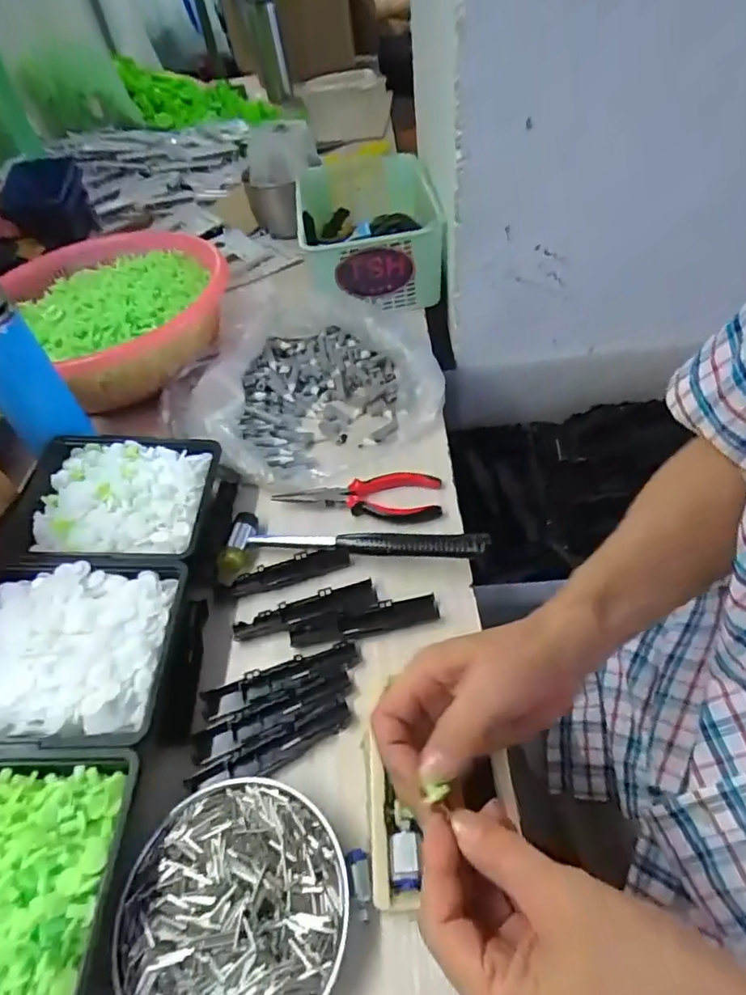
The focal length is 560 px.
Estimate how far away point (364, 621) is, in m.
0.447
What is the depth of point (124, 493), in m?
0.482
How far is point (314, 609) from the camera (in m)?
0.460
